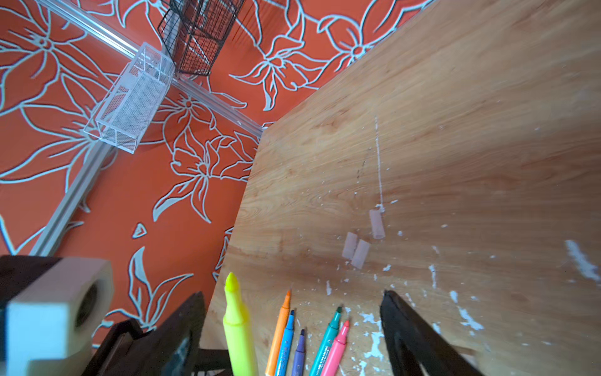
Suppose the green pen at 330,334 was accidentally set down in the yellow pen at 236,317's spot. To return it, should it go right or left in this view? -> right
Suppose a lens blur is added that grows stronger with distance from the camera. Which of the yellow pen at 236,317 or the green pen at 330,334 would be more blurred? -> the green pen
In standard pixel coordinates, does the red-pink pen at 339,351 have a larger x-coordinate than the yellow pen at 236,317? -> yes
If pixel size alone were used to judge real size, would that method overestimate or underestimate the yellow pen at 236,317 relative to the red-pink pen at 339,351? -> overestimate
